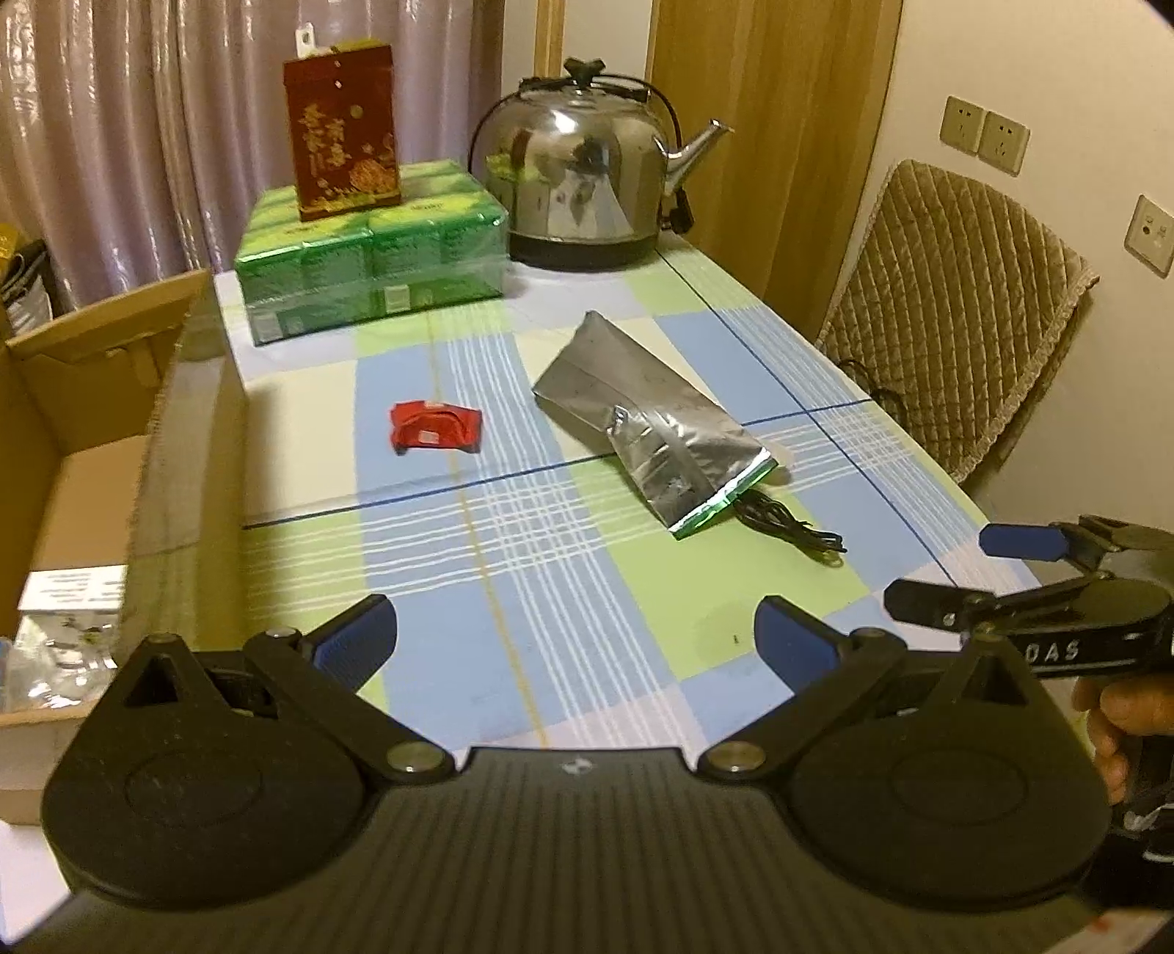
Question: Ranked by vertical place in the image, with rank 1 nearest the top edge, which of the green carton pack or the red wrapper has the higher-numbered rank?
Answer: the red wrapper

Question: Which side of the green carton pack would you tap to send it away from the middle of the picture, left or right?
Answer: right

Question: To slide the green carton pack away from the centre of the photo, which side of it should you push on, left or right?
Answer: right

